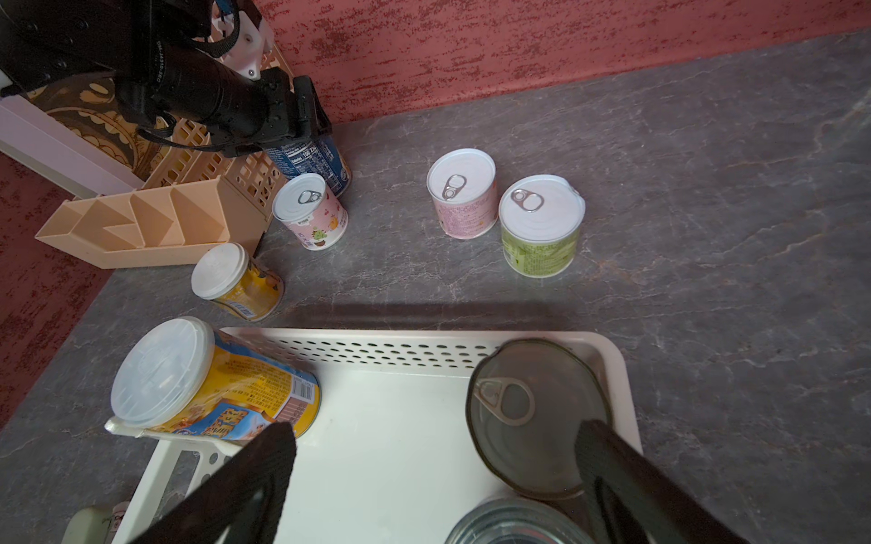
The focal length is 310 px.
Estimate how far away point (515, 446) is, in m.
0.16
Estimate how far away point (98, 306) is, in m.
0.49
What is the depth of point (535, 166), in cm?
39.3
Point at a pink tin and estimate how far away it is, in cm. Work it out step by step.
Location: (461, 178)
Edge pixels: (432, 197), (496, 190)
Size in the image = √((496 − 432)² + (197 − 190)²) = 64 px
Real size ≈ 6.8 cm
Distance = focal length × real size ÷ size in the image = 310 × 6.8 ÷ 64 = 32.9 cm
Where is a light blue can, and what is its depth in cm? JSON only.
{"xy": [313, 157], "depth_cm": 40.3}
